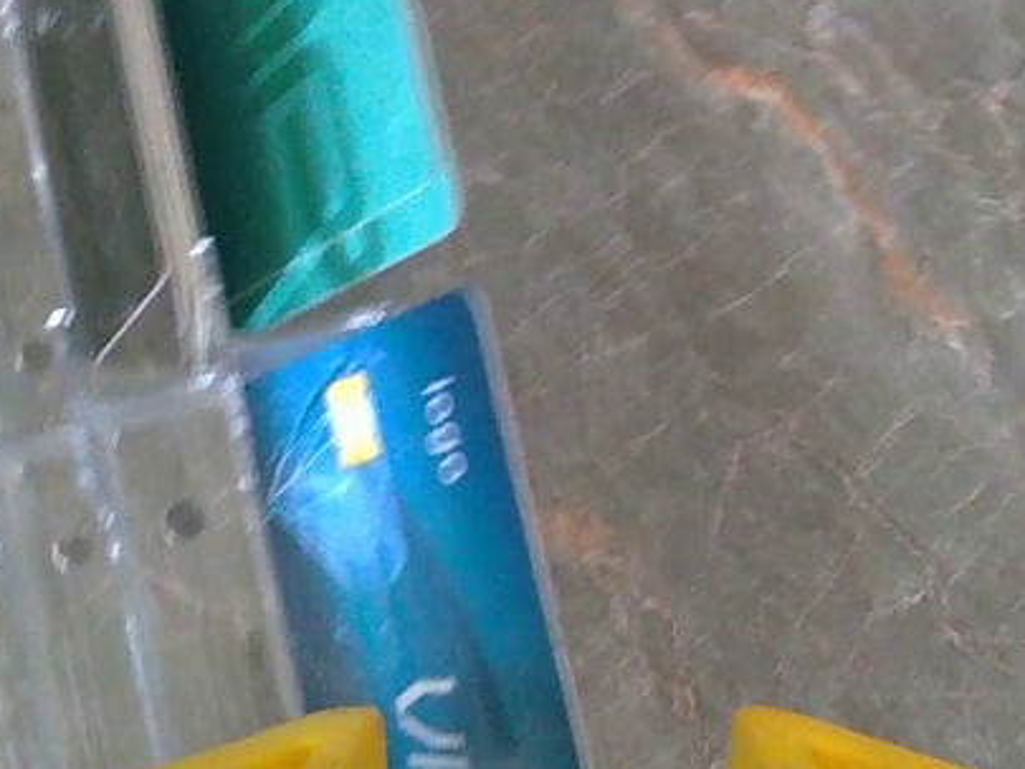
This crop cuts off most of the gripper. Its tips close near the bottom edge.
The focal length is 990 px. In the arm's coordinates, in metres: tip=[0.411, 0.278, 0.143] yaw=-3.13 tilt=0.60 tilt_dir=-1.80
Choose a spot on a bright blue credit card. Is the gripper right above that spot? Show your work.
Bright blue credit card: at (421, 658)
Spot straight below the gripper: (543, 726)
Gap right in the image ~ -0.013 m
Gap up in the image ~ 0.005 m
Image right, in the arm's axes = (cos(yaw), sin(yaw)) = (cos(-3.13), sin(-3.13)) = (-1.000, -0.012)
Image up, in the arm's axes = (-sin(yaw), cos(yaw)) = (0.012, -1.000)
Move = gap right * image right + gap up * image up = -0.013 * (-1.000, -0.012) + 0.005 * (0.012, -1.000) = (0.013, -0.005) m
Goal = tip + move = (0.411, 0.278) + (0.013, -0.005) = (0.424, 0.273) m
Distance to move = sqrt(0.013**2 + (-0.005)**2) = 0.014 m
Lined up (within 0.02 m)? 0.014 < 0.02, so yes
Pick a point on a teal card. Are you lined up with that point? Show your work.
Teal card: at (284, 64)
Spot straight below the gripper: (543, 726)
Gap right in the image ~ -0.032 m
Gap up in the image ~ 0.079 m
Image right, in the arm's axes = (cos(yaw), sin(yaw)) = (cos(-3.13), sin(-3.13)) = (-1.000, -0.012)
Image up, in the arm's axes = (-sin(yaw), cos(yaw)) = (0.012, -1.000)
Move = gap right * image right + gap up * image up = -0.032 * (-1.000, -0.012) + 0.079 * (0.012, -1.000) = (0.033, -0.079) m
Goal = tip + move = (0.411, 0.278) + (0.033, -0.079) = (0.444, 0.199) m
Distance to move = sqrt(0.033**2 + (-0.079)**2) = 0.086 m
Lined up (within 0.02 m)? 0.086 >= 0.02, so no
